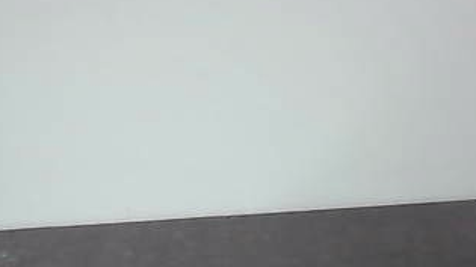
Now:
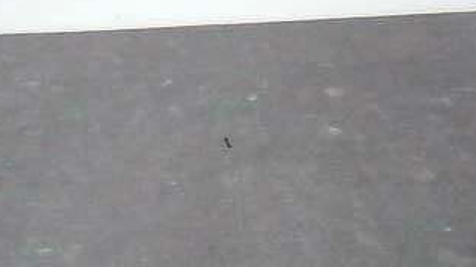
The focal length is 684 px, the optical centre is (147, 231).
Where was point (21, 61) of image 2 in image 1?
[38, 255]
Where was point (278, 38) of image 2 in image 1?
[279, 229]
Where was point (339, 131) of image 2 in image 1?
out of view
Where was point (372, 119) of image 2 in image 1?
out of view
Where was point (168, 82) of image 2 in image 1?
out of view
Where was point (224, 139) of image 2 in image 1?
out of view
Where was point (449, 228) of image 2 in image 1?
out of view
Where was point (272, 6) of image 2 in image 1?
[272, 199]
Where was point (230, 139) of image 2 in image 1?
out of view
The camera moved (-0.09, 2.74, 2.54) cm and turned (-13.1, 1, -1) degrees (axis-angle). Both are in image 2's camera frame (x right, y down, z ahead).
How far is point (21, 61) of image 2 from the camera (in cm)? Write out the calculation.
Match in image 1: (38, 255)
Lens distortion: small
With the camera's turn undone = (38, 255) rotated by (13.1, -1, 1) degrees = (24, 95)
Disparity in y = 95 - 61 = 34 px
Pixels from centre = 95 - 231 = -136 px
Depth = (focal length · move down - pixels from centre · move ahead) / disparity = (684 · 2.74 - (-136) · 2.54) / 34 = (1874.16 - (-345.44)) / 34 = 2219.6 / 34 = 65.3 cm
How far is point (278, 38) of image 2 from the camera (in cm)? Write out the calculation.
Match in image 1: (279, 229)
Lens distortion: small
With the camera's turn undone = (279, 229) rotated by (13.1, -1, 1) degrees = (271, 72)
Disparity in y = 72 - 38 = 34 px
Pixels from centre = 72 - 231 = -159 px
Depth = (focal length · move down - pixels from centre · move ahead) / disparity = (684 · 2.74 - (-159) · 2.54) / 34 = (1874.16 - (-403.86)) / 34 = 2278.02 / 34 = 67.0 cm
